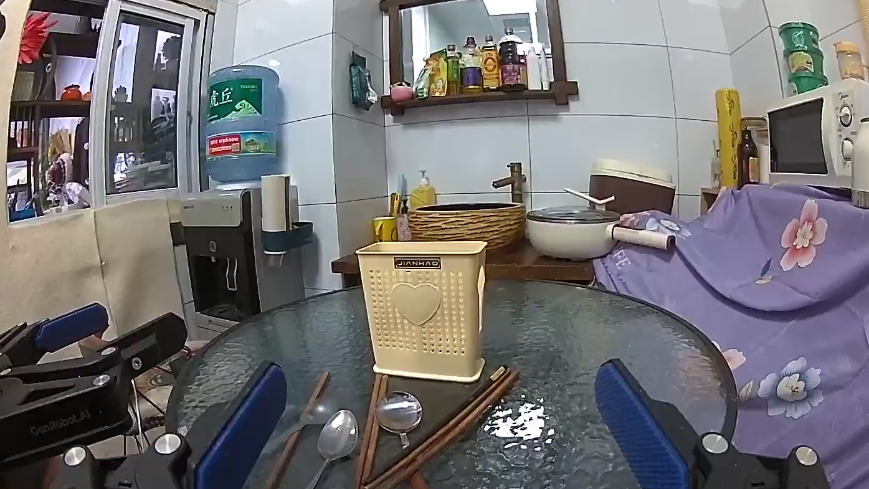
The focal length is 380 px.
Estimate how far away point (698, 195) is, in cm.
124.2
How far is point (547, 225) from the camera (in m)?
1.03
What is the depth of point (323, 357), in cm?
51.5
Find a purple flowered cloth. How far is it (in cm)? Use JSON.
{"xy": [766, 263], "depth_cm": 66.5}
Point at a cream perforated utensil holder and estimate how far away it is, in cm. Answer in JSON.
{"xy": [423, 291], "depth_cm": 42.4}
